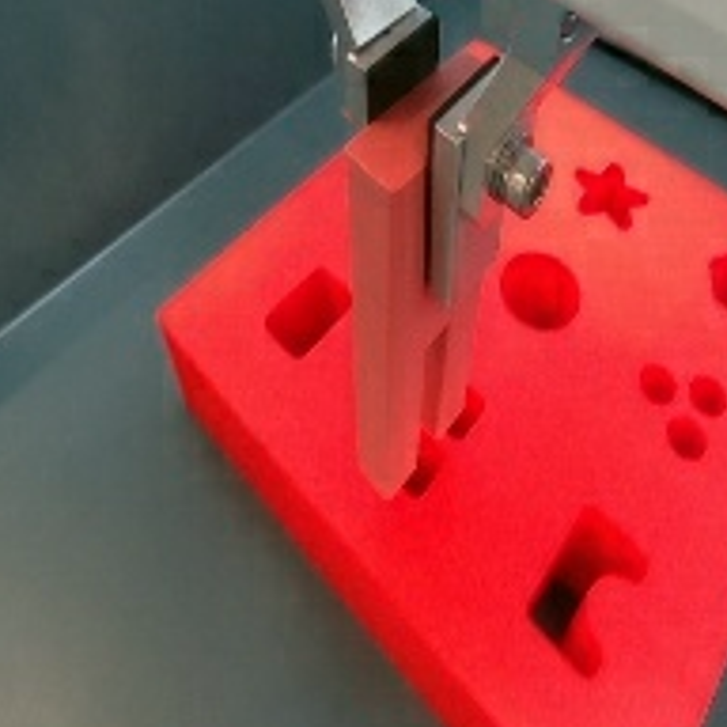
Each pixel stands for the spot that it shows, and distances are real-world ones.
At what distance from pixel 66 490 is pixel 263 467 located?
0.332ft

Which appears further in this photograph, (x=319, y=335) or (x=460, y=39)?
(x=460, y=39)

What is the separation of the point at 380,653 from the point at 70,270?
9.18 inches

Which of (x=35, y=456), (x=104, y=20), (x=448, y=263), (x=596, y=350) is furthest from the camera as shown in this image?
(x=104, y=20)

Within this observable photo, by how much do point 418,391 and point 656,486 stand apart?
10.5 centimetres

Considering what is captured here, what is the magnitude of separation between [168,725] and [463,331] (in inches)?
6.27

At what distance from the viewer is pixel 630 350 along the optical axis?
0.240m

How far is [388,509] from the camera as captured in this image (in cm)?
21.0

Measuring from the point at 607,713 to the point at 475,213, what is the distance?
0.128 m

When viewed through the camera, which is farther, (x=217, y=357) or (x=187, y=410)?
(x=187, y=410)

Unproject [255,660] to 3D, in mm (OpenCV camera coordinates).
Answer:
(-43, 89, 237)

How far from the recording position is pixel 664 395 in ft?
0.777

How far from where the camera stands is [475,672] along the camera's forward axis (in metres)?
0.183

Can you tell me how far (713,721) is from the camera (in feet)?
0.726

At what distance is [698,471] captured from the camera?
8.38 inches

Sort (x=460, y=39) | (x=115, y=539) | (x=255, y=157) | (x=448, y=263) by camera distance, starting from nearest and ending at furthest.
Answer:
1. (x=448, y=263)
2. (x=115, y=539)
3. (x=255, y=157)
4. (x=460, y=39)

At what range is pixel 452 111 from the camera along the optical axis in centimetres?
11.8

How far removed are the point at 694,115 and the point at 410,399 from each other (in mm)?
343

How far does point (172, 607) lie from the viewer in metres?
0.247

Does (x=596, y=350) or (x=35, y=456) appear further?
(x=35, y=456)

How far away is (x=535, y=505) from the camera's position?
0.209 m

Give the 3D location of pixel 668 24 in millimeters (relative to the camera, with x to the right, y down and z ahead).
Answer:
(35, -29, 65)

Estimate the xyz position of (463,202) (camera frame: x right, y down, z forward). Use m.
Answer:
(0.021, -0.025, 0.119)
